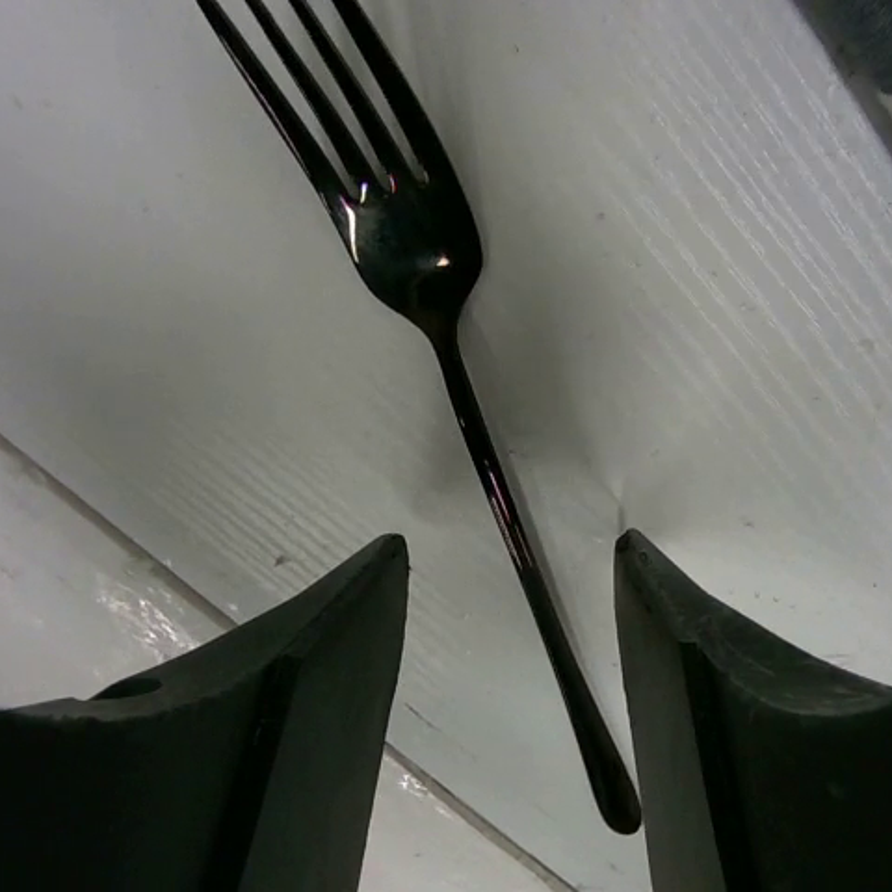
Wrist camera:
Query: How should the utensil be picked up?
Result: Grip it by the handle.
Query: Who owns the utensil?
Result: Can't tell from the photo.
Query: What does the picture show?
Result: A shiny black fork lies on a white wood-grained surface between two dark gripper fingers.
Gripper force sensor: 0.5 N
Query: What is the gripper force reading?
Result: The gripper force reading is 0.5 N.
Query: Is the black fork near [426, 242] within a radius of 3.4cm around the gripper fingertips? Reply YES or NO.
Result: NO
